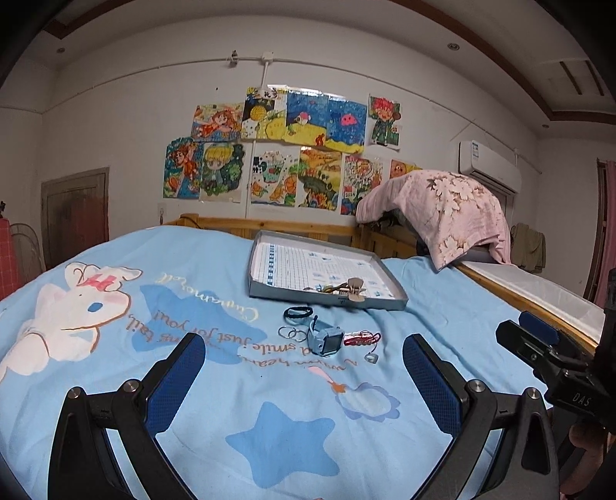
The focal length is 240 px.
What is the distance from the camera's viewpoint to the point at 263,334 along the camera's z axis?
355mm

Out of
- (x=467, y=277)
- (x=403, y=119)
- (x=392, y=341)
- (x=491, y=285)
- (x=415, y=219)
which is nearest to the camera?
(x=392, y=341)

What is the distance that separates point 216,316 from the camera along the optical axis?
1.159 ft

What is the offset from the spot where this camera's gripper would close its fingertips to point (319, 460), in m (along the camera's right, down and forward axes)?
(0.011, 0.111, 0.006)

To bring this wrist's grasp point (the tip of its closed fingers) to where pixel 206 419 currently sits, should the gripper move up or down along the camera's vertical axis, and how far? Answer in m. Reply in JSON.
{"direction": "down", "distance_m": 0.100}

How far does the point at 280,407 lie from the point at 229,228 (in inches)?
48.51

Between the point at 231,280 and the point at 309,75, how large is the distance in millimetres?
1387

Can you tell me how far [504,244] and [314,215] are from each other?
41.02 inches

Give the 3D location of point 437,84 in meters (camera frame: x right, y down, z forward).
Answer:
(1.018, -1.408, 1.185)

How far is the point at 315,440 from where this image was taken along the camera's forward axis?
15.7 centimetres

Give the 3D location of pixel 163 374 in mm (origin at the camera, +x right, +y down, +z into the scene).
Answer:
(-51, 38, 68)

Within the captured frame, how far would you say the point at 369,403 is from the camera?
21.0 centimetres

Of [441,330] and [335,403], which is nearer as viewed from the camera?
[335,403]

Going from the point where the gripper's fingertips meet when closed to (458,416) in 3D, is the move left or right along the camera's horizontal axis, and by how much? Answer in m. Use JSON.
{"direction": "right", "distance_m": 0.051}

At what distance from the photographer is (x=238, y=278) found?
1.556 ft

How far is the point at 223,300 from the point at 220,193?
41.53 inches

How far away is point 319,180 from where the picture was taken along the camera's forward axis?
4.368ft

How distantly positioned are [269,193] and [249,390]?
124.3cm

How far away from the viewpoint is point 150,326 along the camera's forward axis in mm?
265

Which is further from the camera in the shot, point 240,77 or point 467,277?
point 240,77

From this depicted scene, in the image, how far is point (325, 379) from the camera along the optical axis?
0.246m

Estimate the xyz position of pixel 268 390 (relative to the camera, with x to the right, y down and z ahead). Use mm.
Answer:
(-37, 125, 219)

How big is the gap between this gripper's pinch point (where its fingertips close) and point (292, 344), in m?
0.220

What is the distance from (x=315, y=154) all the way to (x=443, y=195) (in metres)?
0.823

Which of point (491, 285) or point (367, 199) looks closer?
point (491, 285)

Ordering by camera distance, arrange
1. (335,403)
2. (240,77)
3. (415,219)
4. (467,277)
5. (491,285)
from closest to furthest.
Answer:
1. (335,403)
2. (491,285)
3. (467,277)
4. (415,219)
5. (240,77)

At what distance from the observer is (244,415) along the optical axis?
179mm
